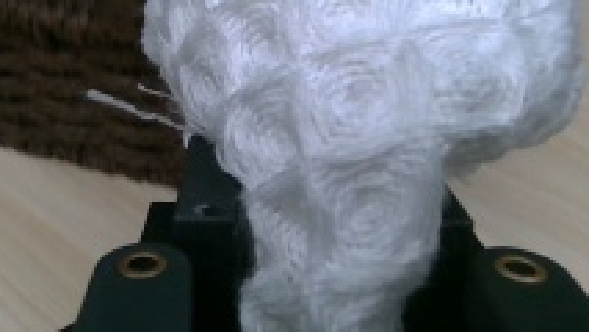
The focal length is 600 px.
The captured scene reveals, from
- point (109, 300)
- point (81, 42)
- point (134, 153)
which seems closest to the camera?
point (109, 300)

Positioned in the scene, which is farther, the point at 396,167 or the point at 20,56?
the point at 20,56

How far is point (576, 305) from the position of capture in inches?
2.68

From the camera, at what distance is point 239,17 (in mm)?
72

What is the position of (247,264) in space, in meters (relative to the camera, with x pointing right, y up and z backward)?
(-0.006, -0.013, -0.079)

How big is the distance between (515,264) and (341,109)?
0.096 ft

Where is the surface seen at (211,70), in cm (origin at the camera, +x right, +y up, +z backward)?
(-1.1, 1.2, -7.6)

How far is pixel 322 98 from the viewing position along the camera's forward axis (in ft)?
0.223

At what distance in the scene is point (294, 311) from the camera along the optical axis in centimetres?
7.2

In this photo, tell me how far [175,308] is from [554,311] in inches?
1.57

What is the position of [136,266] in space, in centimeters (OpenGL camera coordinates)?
(-1.9, -1.2, -7.3)

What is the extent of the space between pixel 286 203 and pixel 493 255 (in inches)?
1.04

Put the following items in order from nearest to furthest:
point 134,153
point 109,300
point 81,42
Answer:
point 109,300 → point 81,42 → point 134,153

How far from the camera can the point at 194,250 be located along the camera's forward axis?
0.077m

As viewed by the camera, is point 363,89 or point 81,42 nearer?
point 363,89

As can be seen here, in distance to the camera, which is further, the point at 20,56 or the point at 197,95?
the point at 20,56

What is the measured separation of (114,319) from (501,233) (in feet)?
0.603

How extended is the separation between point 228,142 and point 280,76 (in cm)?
1.2

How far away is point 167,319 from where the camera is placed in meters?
0.062

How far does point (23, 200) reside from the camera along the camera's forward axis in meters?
0.204

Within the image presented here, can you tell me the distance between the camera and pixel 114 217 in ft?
0.672

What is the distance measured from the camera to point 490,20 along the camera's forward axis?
0.223 feet
